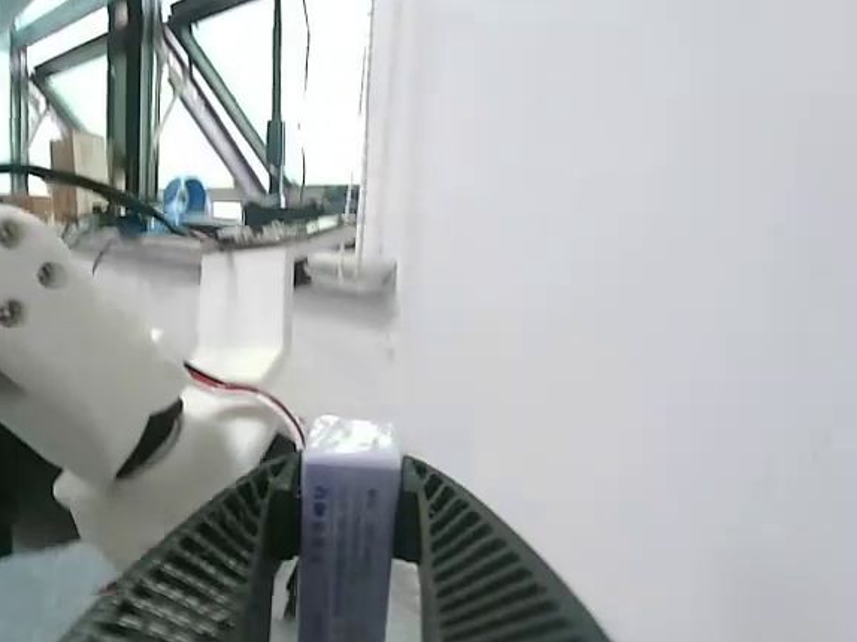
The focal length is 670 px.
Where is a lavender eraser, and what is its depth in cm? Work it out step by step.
Location: (347, 574)
Opposite edges: (300, 552), (391, 558)
Size in pixels = √((391 − 300)² + (558 − 552)²) = 91 px
True size ≈ 1.7 cm
Distance = focal length × true size / size in pixels = 670 × 1.7 / 91 = 12.5 cm
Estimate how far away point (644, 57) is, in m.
0.49
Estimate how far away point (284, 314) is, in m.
0.20
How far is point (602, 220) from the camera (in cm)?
51.4
